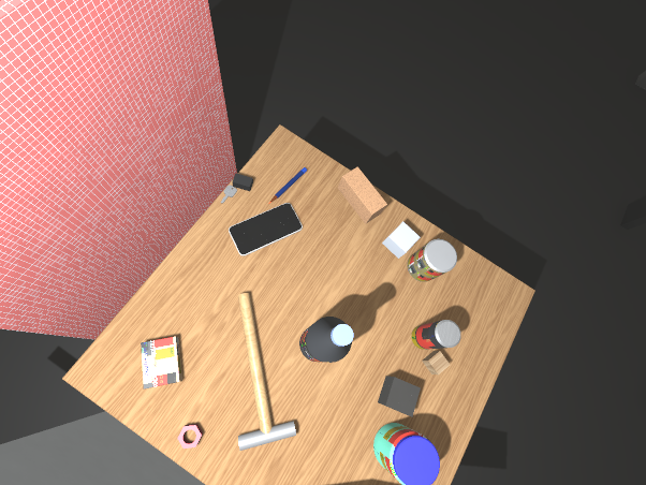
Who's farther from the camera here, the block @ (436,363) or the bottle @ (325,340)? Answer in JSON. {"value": "block"}
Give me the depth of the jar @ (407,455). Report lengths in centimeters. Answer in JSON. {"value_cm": 64.5}
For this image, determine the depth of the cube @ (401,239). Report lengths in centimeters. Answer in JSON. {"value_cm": 84.9}
